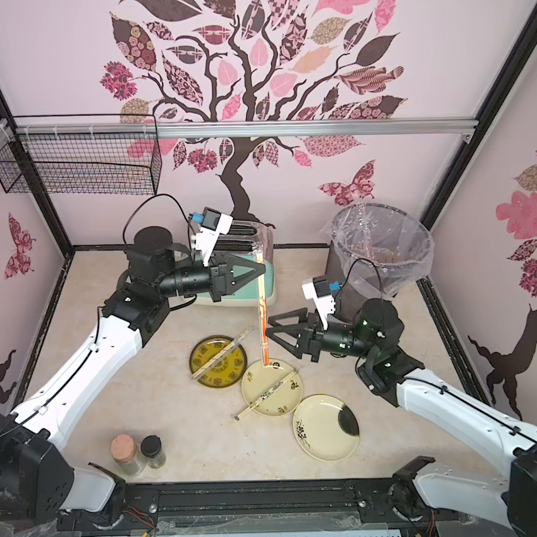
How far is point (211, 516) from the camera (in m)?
0.747
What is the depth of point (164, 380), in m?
0.938
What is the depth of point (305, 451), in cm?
81.3
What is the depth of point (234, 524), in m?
0.738
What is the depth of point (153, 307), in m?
0.550
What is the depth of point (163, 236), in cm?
55.1
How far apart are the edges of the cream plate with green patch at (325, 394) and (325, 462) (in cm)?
14.9
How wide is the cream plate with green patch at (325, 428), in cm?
15.4
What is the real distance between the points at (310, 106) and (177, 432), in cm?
86.4
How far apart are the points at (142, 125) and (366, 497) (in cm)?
99.7
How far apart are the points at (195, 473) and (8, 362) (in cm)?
56.3
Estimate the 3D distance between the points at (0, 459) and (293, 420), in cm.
60.4
